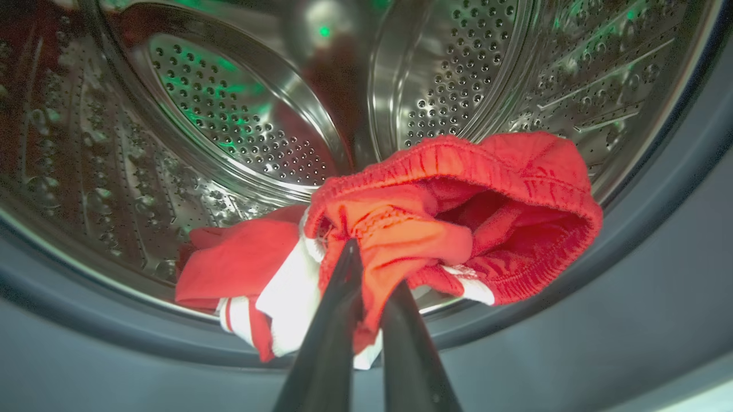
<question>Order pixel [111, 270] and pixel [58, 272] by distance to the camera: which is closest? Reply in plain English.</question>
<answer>Pixel [58, 272] is the nearer one.</answer>
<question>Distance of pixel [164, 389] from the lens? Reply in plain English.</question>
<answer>It's about 14.5 cm away.</answer>
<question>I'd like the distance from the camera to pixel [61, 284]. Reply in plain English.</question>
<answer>The depth is 14.9 cm.</answer>
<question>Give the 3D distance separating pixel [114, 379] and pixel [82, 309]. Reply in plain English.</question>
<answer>It's about 4.7 cm.</answer>
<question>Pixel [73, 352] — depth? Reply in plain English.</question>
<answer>Its depth is about 13.4 cm.</answer>
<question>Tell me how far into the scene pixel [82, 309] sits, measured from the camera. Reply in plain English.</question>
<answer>It's 15.0 cm away.</answer>
